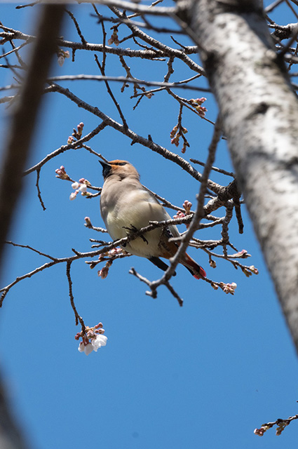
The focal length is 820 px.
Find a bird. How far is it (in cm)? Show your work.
Position in the image: (137, 215)
Edge pixels: (99, 161), (196, 278)
Size in pixels = √((196 - 99)² + (278 - 161)²) = 152 px
Physical size ≈ 16.5 cm
Distance = focal length · physical size / size in pixels = 820 · 16.5 / 152 = 89.0 cm
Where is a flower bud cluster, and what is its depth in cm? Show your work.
Position in the image: (91, 339)
Edge pixels: (78, 349), (104, 329)
Size in pixels = √((104 - 78)² + (349 - 329)²) = 33 px
Physical size ≈ 3.3 cm
Distance = focal length · physical size / size in pixels = 820 · 3.3 / 33 = 82.0 cm
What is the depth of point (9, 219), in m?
0.41
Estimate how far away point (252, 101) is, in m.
0.50
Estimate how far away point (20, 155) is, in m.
0.41
